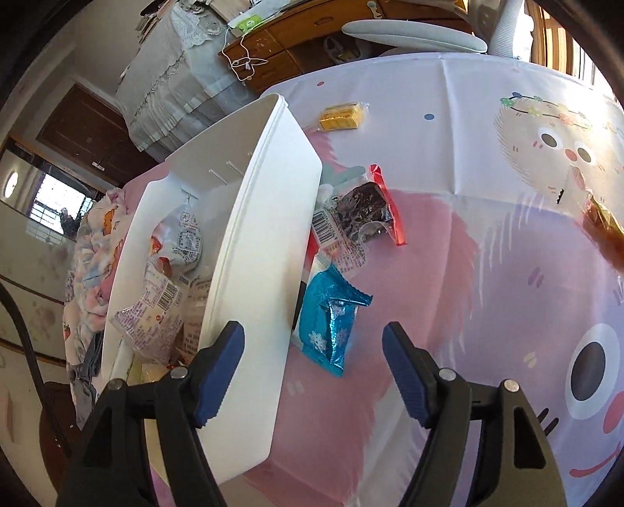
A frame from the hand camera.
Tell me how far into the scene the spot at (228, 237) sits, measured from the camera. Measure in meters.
I'd say 0.12 meters.
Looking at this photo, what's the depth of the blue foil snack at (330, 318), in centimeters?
It's roughly 14 centimeters from the lens.
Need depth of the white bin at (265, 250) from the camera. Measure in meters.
Approximately 0.15 meters.
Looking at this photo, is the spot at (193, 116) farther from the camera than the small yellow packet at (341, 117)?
Yes.
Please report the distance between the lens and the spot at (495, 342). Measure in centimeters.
Approximately 11 centimeters.
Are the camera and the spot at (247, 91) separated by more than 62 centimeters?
Yes.
